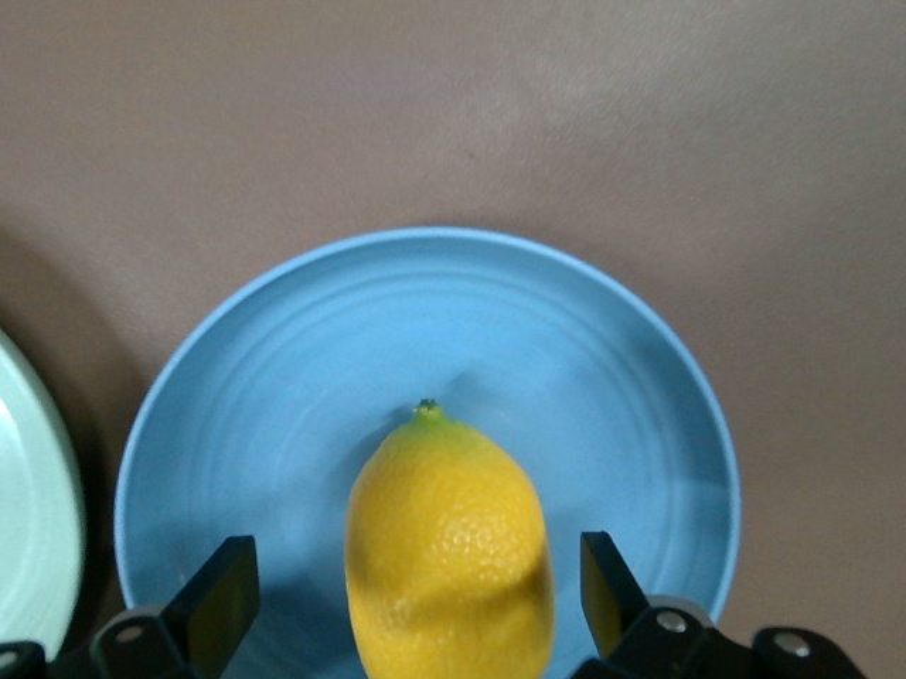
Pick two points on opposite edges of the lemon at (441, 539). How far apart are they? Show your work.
True span: about 5.5 cm
Opposite edges: (346, 539), (547, 539)
Apparent span = 547 - 346 = 201 px
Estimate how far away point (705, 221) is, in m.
0.184
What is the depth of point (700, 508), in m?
0.180
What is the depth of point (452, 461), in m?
0.149
